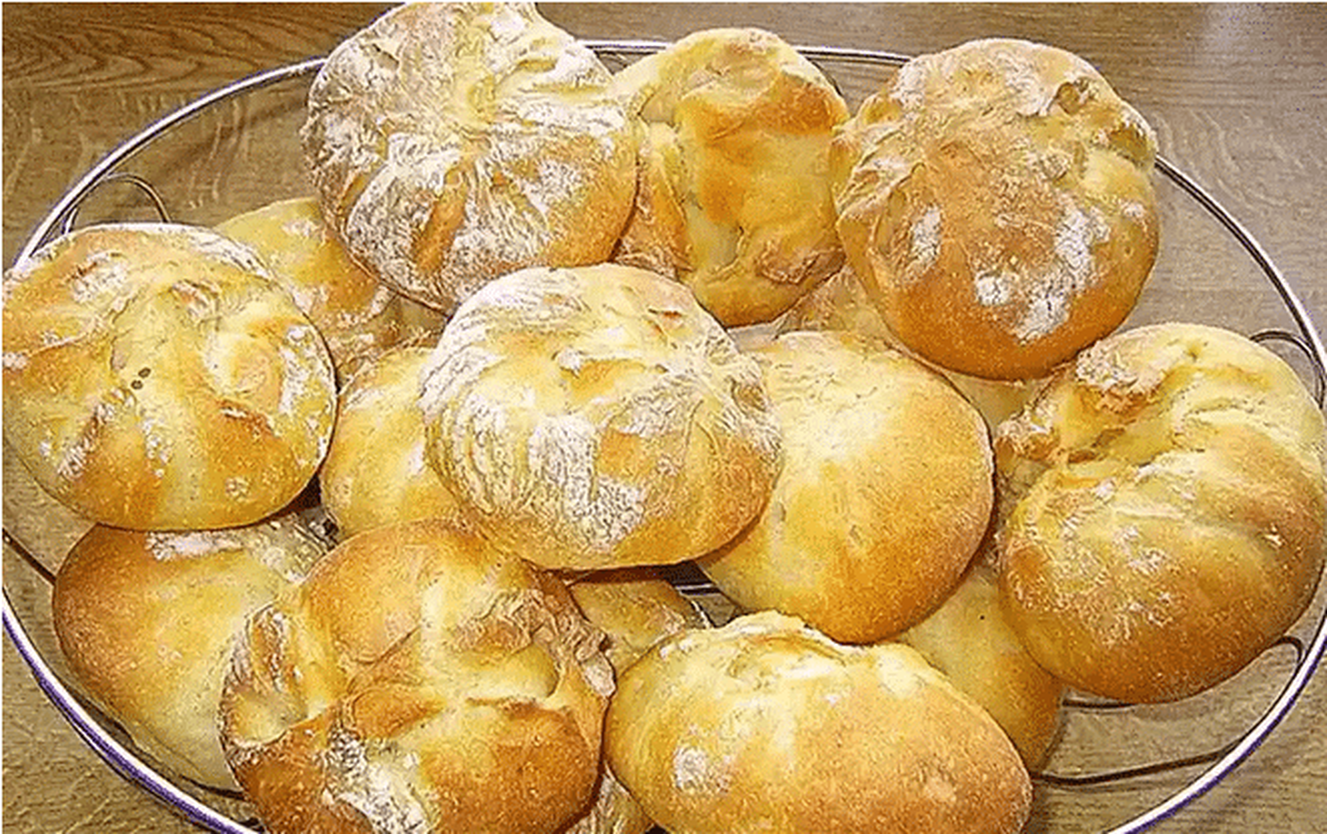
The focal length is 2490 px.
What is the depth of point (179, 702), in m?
0.67
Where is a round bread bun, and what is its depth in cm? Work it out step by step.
Pixel: (598, 418)
Edges: (429, 361), (770, 482)
Size in pixels = √((770 − 429)² + (482 − 361)²) = 362 px
Real size ≈ 9.2 cm
Depth = focal length × real size ÷ size in pixels = 2490 × 9.2 ÷ 362 = 63.3 cm
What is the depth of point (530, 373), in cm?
63.6
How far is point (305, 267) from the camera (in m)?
0.74
